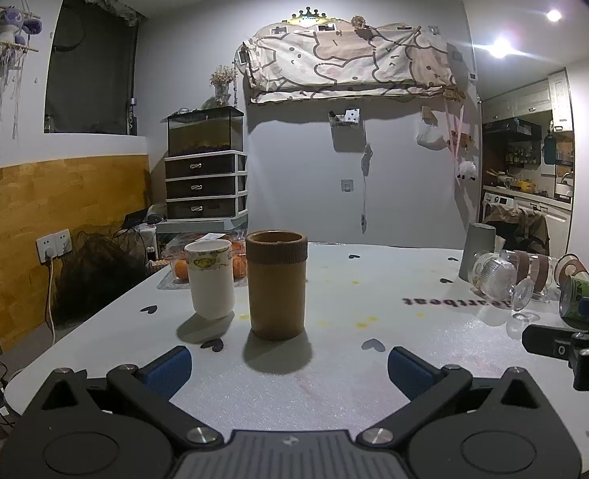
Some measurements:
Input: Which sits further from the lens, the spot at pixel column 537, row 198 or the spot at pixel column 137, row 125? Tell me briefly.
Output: The spot at pixel column 537, row 198, by depth.
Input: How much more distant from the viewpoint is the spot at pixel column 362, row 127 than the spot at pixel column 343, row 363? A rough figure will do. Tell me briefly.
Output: Something like 3 feet.
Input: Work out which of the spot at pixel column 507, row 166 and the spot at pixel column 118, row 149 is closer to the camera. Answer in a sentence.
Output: I'd say the spot at pixel column 118, row 149.
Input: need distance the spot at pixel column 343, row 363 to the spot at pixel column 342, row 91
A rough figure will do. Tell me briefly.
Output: ~4 feet
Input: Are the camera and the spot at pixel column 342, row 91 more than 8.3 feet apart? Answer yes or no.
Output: No
